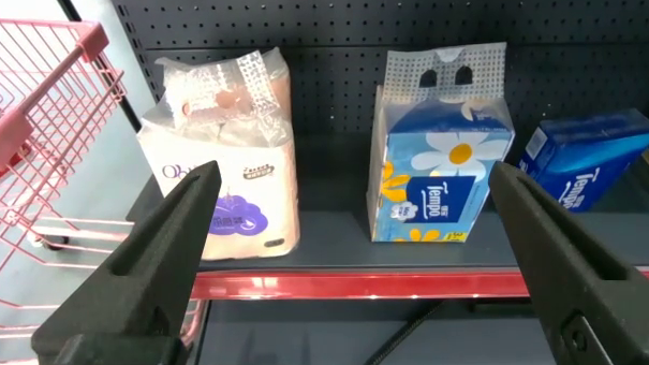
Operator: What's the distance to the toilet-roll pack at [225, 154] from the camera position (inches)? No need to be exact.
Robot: approx. 15 in
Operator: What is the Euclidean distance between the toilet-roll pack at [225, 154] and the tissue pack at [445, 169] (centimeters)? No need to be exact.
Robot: approx. 24 cm
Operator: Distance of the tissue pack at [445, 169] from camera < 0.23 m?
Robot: no
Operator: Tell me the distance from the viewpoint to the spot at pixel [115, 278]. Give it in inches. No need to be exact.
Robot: approx. 3 in
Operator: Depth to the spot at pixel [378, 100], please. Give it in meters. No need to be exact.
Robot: approx. 0.41 m
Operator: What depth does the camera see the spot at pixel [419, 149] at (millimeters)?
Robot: approx. 375 mm
